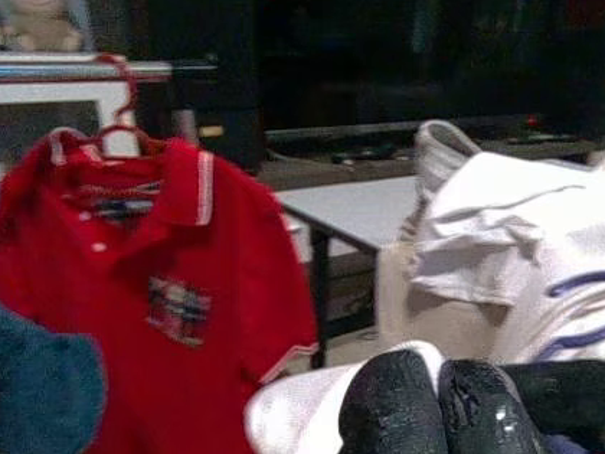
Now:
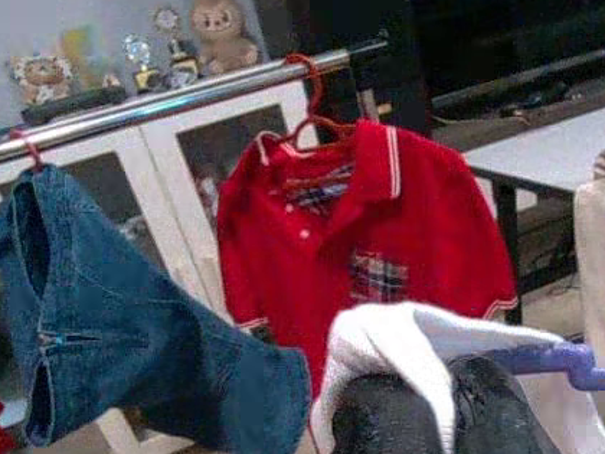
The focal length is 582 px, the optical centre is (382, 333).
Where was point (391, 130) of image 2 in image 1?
[206, 155]
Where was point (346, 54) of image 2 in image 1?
[168, 67]
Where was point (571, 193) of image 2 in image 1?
[376, 250]
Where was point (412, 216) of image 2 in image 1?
[220, 248]
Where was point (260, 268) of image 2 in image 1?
[40, 276]
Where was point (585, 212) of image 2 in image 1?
[386, 270]
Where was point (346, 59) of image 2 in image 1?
[167, 73]
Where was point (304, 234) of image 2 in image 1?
[98, 247]
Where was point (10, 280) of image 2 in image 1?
out of view
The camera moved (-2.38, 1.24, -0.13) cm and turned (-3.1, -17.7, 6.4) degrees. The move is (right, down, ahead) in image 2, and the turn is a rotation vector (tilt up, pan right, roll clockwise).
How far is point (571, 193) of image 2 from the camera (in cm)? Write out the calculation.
Same point in image 1: (376, 250)
Lens distortion: small
Corrected for the turn = (376, 250) rotated by (3.1, 17.7, -6.4) degrees = (550, 204)
Disparity in x = 550 - 571 = -21 px
Pixels from centre = 550 - 382 = 168 px
Depth = (focal length * move right - pixels from centre * move ahead) / disparity = (582 * (-2.38) - 168 * (-0.13)) / (-21) = (-1385.16 - (-21.84)) / (-21) = -1363.32 / (-21) = 64.9 cm
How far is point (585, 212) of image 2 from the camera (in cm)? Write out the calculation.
Same point in image 1: (386, 270)
Lens distortion: small
Corrected for the turn = (386, 270) rotated by (3.1, 17.7, -6.4) degrees = (563, 223)
Disparity in x = 563 - 585 = -22 px
Pixels from centre = 563 - 382 = 181 px
Depth = (focal length * move right - pixels from centre * move ahead) / disparity = (582 * (-2.38) - 181 * (-0.13)) / (-22) = (-1385.16 - (-23.53)) / (-22) = -1361.63 / (-22) = 61.9 cm
